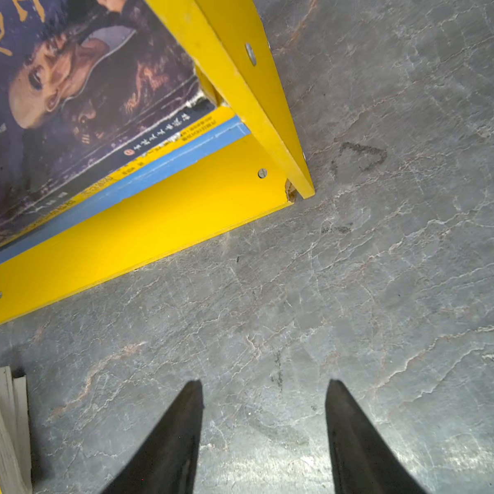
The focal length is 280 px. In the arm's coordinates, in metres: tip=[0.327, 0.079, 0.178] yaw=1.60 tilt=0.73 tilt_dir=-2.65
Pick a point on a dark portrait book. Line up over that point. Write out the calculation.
Dark portrait book: pixel (57, 88)
Where the gripper would land: (329, 329)
Error right in the image ≈ -0.113 m
Error up in the image ≈ 0.135 m
Image right, in the arm's axes = (cos(yaw), sin(yaw)) = (cos(1.60), sin(1.60)) = (-0.029, 1.000)
Image up, in the arm's axes = (-sin(yaw), cos(yaw)) = (-1.000, -0.029)
Move = error right × image right + error up × image up = -0.113 × (-0.029, 1.000) + 0.135 × (-1.000, -0.029) = (-0.132, -0.117) m
New position = tip + move = (0.327, 0.079) + (-0.132, -0.117) = (0.195, -0.038) m
Distance to move = √((-0.132)² + (-0.117)²) = 0.176 m
Lined up already (within 0.02 m)? 0.176 ≥ 0.02, so no
